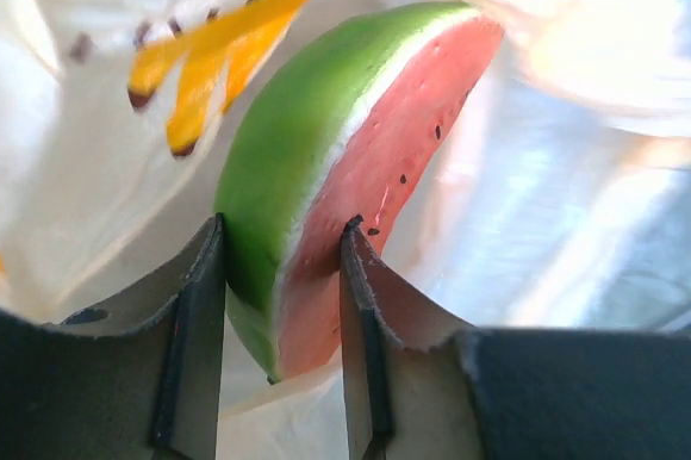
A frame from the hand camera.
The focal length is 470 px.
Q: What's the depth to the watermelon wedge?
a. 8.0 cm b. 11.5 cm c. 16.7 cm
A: b
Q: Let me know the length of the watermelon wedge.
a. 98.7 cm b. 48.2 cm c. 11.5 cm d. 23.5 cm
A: c
